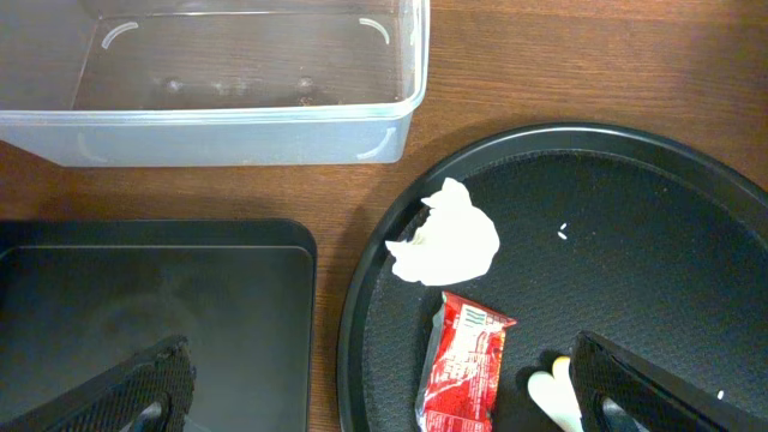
Scrolling through this picture from its lower end, which of the red sachet near (462, 364) or the white tissue near (447, 257) do you come across first?
(A) the red sachet
(B) the white tissue
Answer: A
Where should a text box go to avoid covering the round tray near (652, 280), right or left?
(A) left
(B) right
Answer: A
